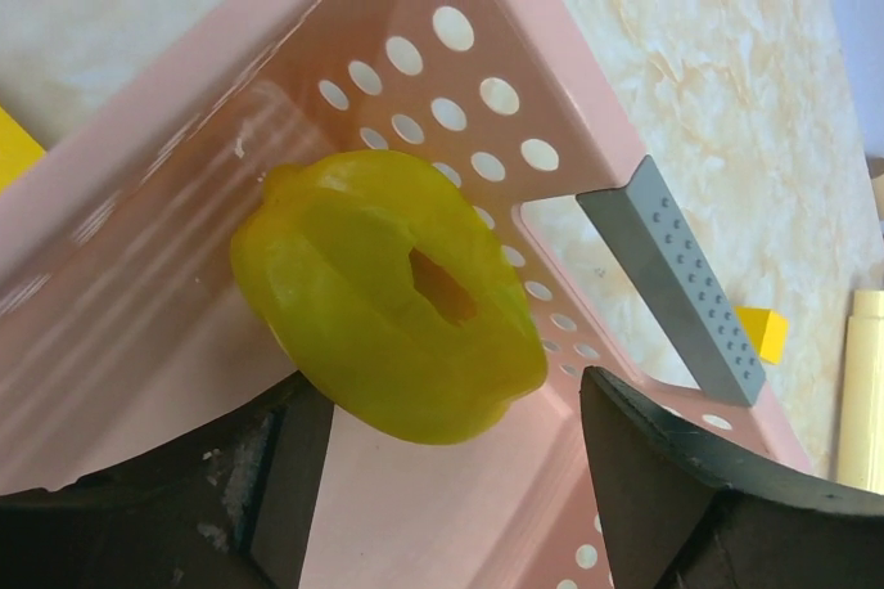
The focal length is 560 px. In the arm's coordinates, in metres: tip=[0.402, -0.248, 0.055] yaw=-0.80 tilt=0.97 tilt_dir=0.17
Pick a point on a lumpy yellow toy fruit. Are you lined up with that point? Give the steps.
Lumpy yellow toy fruit: at (387, 309)
Going straight down, the gripper lands at: (452, 380)
Offset right in the picture ≈ -0.033 m
Offset up in the picture ≈ 0.024 m
Picture right, in the arm's axes = (cos(yaw), sin(yaw)) = (cos(-0.80), sin(-0.80)) = (0.697, -0.717)
Picture up, in the arm's axes = (-sin(yaw), cos(yaw)) = (0.717, 0.697)
Move = offset right · picture right + offset up · picture up = -0.033 · (0.697, -0.717) + 0.024 · (0.717, 0.697) = (-0.006, 0.040) m
Target = tip + move = (0.402, -0.248) + (-0.006, 0.040) = (0.396, -0.208) m
Length of the move = √((-0.006)² + 0.040²) = 0.040 m
Lined up (within 0.02 m)? 0.040 ≥ 0.02, so no
